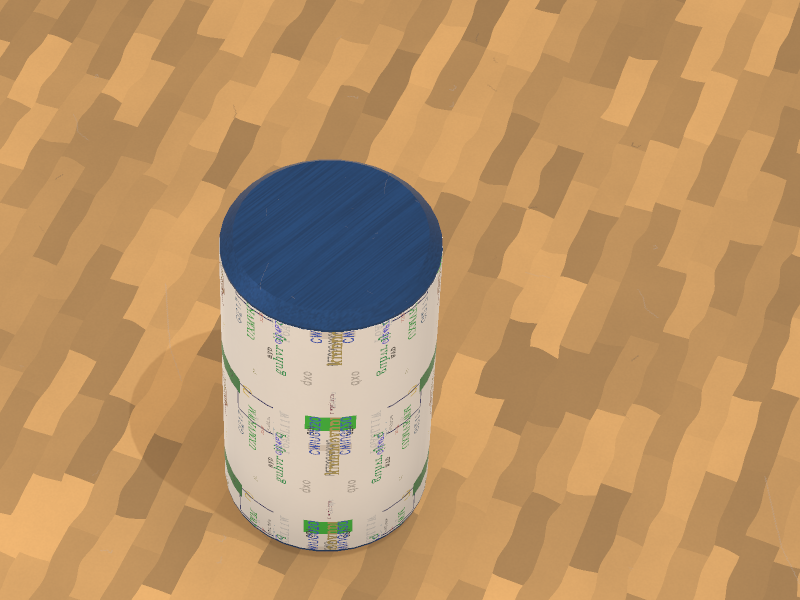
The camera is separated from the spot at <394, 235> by 805 mm.
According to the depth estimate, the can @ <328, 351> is 795 mm from the camera.
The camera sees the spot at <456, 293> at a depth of 950 mm.
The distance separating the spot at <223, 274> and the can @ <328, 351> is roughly 39 mm.
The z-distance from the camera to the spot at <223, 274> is 803 mm.
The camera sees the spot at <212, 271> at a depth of 952 mm.
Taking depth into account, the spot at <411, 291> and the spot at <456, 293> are 156 mm apart.
